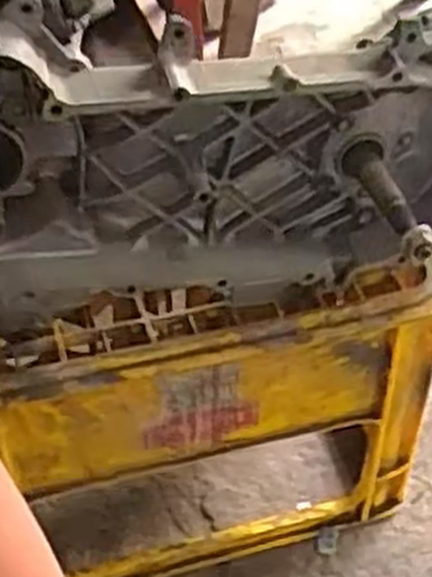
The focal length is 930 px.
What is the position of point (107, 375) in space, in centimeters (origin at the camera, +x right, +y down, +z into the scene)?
(-7.8, 6.3, 66.4)

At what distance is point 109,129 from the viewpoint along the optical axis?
0.627m

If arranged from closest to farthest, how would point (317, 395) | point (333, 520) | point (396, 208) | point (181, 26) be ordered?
point (181, 26)
point (396, 208)
point (317, 395)
point (333, 520)

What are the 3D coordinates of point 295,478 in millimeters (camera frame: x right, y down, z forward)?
(79, 189, 913)

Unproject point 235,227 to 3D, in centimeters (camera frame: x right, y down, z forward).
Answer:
(1.5, -4.4, 70.2)

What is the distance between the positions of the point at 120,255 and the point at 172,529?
339 millimetres

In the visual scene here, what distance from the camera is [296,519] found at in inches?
33.29

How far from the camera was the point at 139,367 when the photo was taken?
2.183ft

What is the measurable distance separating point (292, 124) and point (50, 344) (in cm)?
23.3

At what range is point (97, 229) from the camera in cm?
67.9

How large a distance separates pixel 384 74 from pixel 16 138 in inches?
9.39

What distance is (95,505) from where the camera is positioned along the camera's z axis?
2.976ft

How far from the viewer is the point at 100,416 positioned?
69.4 centimetres

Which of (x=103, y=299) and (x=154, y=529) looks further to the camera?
(x=154, y=529)

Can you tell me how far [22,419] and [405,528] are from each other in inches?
15.89

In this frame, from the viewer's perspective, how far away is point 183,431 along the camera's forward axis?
2.380 feet

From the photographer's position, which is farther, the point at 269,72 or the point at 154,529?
the point at 154,529

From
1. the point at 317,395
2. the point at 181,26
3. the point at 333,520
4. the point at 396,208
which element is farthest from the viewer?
the point at 333,520

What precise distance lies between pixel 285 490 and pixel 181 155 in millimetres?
402

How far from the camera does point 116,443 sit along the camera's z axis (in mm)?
718

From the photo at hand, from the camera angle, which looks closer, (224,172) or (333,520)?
(224,172)

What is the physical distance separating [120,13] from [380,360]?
1.144 meters

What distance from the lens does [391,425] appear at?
79.2 cm
